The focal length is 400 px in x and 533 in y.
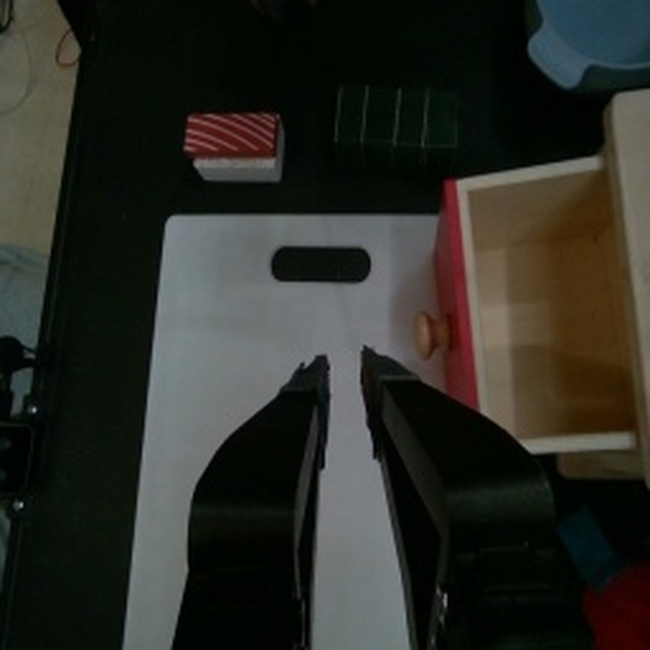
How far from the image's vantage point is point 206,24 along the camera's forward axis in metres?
0.379

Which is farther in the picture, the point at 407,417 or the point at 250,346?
the point at 250,346

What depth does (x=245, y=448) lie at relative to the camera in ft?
0.281

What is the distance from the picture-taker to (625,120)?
0.194 m

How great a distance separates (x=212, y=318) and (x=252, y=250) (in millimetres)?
54

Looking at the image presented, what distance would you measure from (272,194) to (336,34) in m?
0.129

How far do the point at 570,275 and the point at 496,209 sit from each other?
0.094 meters

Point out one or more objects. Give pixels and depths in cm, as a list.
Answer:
- sushi [234,145]: 31.8 cm
- mat [229,331]: 32.0 cm

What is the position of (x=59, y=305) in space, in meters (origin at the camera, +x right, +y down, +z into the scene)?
(-0.233, -0.011, 0.344)

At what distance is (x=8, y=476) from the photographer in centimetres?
31.2

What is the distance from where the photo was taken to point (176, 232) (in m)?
0.342

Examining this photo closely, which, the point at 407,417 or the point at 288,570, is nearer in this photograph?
the point at 288,570

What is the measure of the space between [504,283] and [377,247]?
0.097m

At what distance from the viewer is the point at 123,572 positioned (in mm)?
296

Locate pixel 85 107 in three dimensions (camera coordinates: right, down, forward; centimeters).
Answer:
(-23.2, -15.5, 37.8)

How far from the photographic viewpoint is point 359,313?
12.20 inches

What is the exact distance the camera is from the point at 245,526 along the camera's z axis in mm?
70

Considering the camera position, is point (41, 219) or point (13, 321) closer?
point (13, 321)
